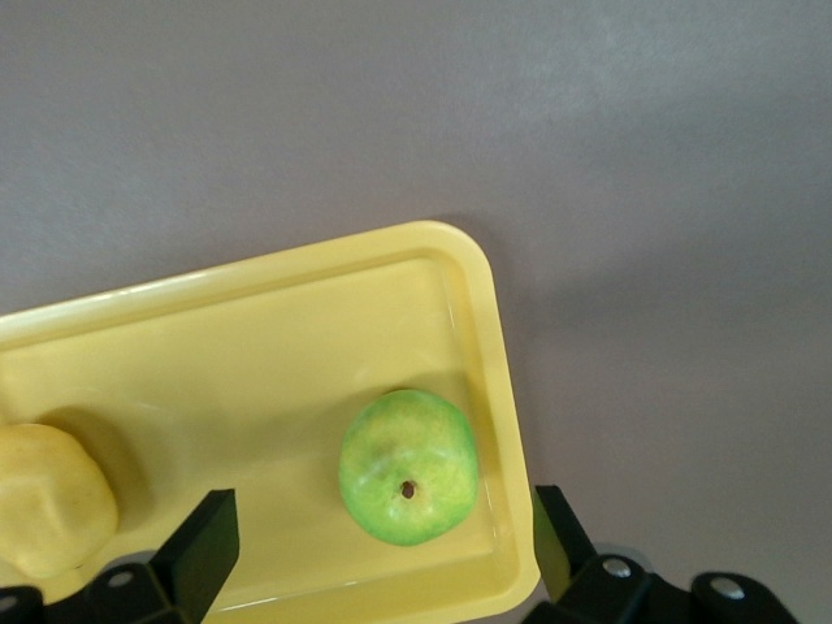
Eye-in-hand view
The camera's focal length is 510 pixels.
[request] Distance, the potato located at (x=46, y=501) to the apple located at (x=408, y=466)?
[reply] I get 19.9 centimetres.
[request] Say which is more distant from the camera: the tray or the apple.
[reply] Probably the tray.
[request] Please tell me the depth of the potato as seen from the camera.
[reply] It's roughly 27.0 centimetres from the lens.
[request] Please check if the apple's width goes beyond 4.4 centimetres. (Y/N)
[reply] Y
